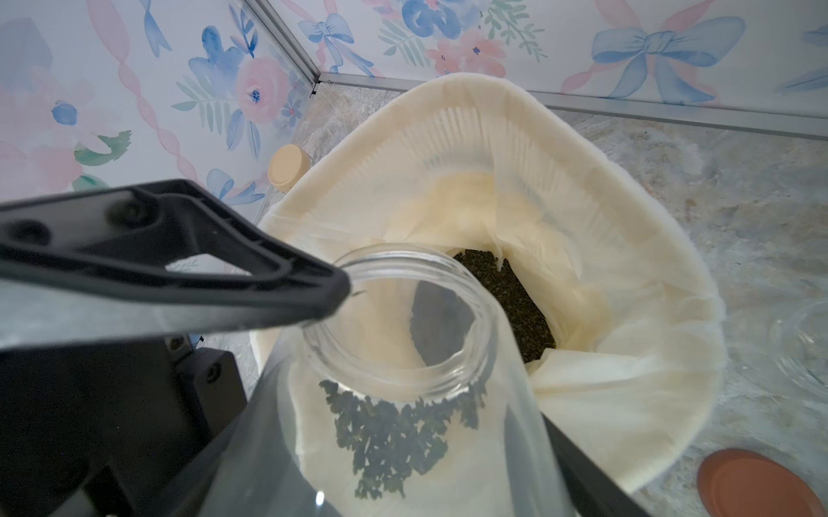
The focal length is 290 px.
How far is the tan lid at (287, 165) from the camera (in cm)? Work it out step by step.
Actual size ≈ 8.2 cm
Edges: (271, 183), (303, 149)
Size in pixels = √((303 - 271)² + (183 - 149)²) = 47 px
Distance = focal length × actual size / size in pixels = 290 × 8.2 / 47 = 50.6 cm
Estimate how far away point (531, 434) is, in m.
0.066
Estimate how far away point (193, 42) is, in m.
0.549
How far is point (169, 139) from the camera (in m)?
0.562
